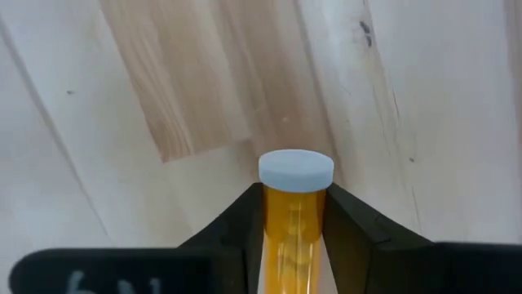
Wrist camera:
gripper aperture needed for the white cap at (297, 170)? 2.6 centimeters.
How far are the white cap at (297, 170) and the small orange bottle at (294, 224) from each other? 1.9 centimeters.
